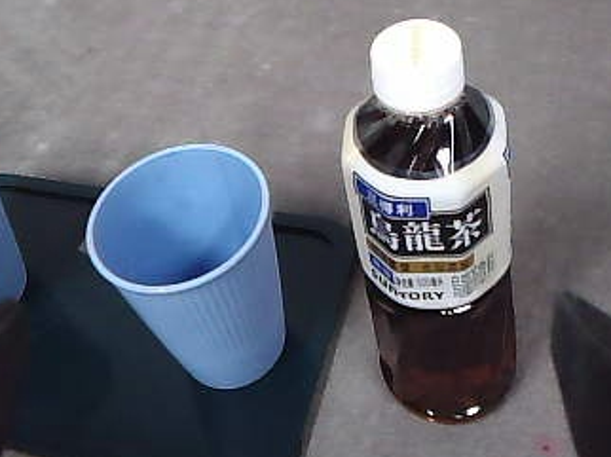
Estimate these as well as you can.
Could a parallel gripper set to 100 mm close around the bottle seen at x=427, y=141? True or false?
True
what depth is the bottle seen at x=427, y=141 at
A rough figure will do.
About 286 mm
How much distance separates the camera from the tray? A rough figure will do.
About 432 mm
